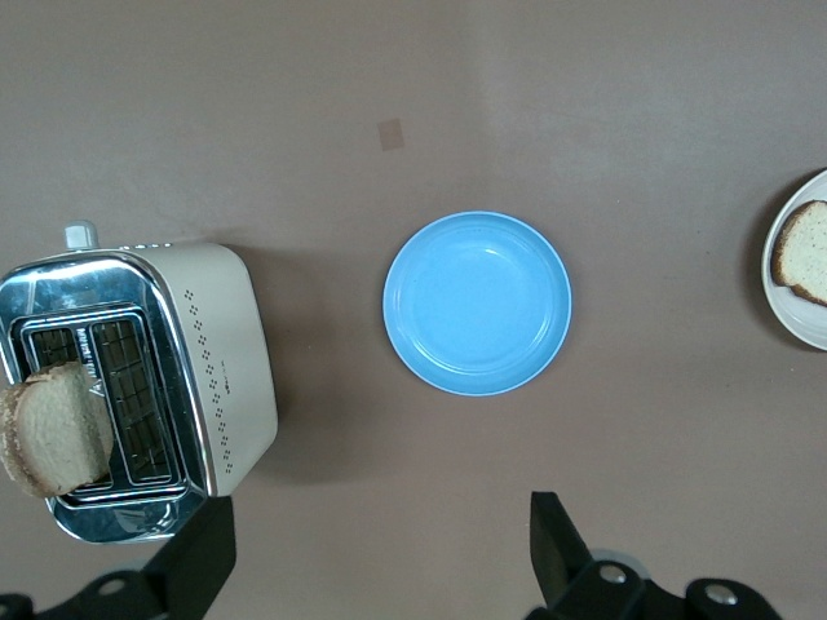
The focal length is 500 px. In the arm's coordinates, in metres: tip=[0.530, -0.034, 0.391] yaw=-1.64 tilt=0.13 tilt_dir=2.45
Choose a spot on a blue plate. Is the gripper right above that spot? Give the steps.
Blue plate: at (478, 289)
Where the gripper would land: (435, 303)
Error right in the picture ≈ 0.047 m
Error up in the picture ≈ 0.014 m
Picture right, in the arm's axes = (cos(yaw), sin(yaw)) = (cos(-1.64), sin(-1.64)) = (-0.069, -0.998)
Picture up, in the arm's axes = (-sin(yaw), cos(yaw)) = (0.998, -0.069)
Move = error right × picture right + error up × picture up = 0.047 × (-0.069, -0.998) + 0.014 × (0.998, -0.069) = (0.011, -0.048) m
New position = tip + move = (0.530, -0.034) + (0.011, -0.048) = (0.541, -0.082) m
Length of the move = √(0.011² + (-0.048)²) = 0.049 m
Lined up (within 0.02 m)? 0.049 ≥ 0.02, so no
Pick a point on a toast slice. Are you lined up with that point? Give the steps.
Toast slice: at (56, 426)
Where the gripper would land: (435, 303)
Error right in the picture ≈ -0.291 m
Error up in the picture ≈ -0.063 m
Picture right, in the arm's axes = (cos(yaw), sin(yaw)) = (cos(-1.64), sin(-1.64)) = (-0.069, -0.998)
Picture up, in the arm's axes = (-sin(yaw), cos(yaw)) = (0.998, -0.069)
Move = error right × picture right + error up × picture up = -0.291 × (-0.069, -0.998) + (-0.063) × (0.998, -0.069) = (-0.043, 0.295) m
New position = tip + move = (0.530, -0.034) + (-0.043, 0.295) = (0.487, 0.261) m
Length of the move = √((-0.043)² + 0.295²) = 0.298 m
Lined up (within 0.02 m)? 0.298 ≥ 0.02, so no
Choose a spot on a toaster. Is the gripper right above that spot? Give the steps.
Toaster: at (159, 319)
Where the gripper would land: (435, 303)
Error right in the picture ≈ -0.209 m
Error up in the picture ≈ 0.018 m, ignoring height (the point only appears below the landing spot because of the viewpoint)
Picture right, in the arm's axes = (cos(yaw), sin(yaw)) = (cos(-1.64), sin(-1.64)) = (-0.069, -0.998)
Picture up, in the arm's axes = (-sin(yaw), cos(yaw)) = (0.998, -0.069)
Move = error right × picture right + error up × picture up = -0.209 × (-0.069, -0.998) + 0.018 × (0.998, -0.069) = (0.032, 0.207) m
New position = tip + move = (0.530, -0.034) + (0.032, 0.207) = (0.562, 0.173) m
Length of the move = √(0.032² + 0.207²) = 0.209 m
Lined up (within 0.02 m)? 0.209 ≥ 0.02, so no
